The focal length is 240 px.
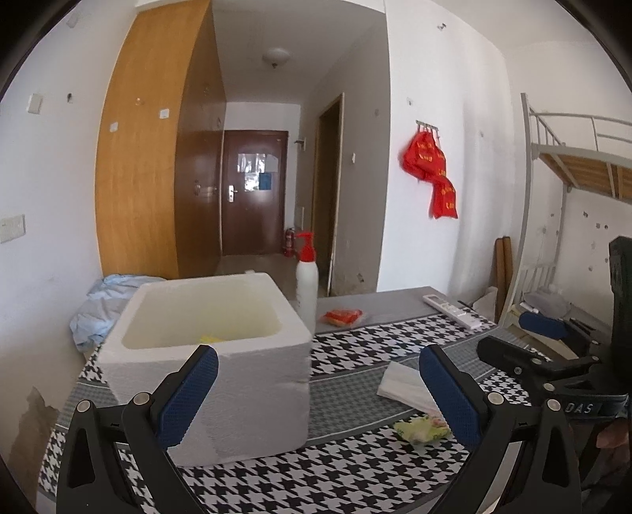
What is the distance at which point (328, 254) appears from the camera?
2.811 meters

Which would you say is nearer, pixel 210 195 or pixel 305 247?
pixel 305 247

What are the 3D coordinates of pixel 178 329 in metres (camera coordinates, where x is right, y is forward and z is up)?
(-0.187, 0.283, -0.073)

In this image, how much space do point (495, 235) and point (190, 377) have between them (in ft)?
8.280

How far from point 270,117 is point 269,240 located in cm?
206.0

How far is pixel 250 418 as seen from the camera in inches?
7.27

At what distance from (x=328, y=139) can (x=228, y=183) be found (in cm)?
175.0

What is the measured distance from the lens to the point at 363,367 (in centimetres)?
38.3

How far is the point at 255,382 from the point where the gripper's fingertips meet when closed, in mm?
82

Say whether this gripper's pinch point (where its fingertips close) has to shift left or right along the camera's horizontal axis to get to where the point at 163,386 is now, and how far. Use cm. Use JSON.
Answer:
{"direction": "left", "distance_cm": 5.6}

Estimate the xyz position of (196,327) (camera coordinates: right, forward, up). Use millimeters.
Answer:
(-162, 294, -70)

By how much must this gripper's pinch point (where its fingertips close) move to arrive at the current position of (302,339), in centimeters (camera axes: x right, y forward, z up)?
(-1.2, 5.3, -1.5)

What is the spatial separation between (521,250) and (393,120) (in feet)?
3.683

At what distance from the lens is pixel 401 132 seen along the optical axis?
4.233 feet

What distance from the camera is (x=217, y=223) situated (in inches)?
128.36

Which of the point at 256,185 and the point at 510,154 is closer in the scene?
the point at 510,154

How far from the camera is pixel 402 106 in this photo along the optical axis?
1.232m

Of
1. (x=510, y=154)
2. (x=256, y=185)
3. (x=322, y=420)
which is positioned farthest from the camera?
(x=256, y=185)

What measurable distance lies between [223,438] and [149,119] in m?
1.570

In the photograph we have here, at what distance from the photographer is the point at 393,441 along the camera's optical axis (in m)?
0.240

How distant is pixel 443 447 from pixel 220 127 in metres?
3.695

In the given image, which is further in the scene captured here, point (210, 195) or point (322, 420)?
point (210, 195)

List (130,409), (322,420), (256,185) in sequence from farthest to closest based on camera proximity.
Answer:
(256,185), (322,420), (130,409)

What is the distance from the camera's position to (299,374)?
19.0cm

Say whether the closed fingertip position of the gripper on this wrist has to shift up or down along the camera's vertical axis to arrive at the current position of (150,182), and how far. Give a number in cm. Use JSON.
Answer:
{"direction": "up", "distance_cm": 56.7}

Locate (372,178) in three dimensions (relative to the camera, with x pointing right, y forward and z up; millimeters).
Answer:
(377, 1559, 663)

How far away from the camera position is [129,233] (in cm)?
112.5
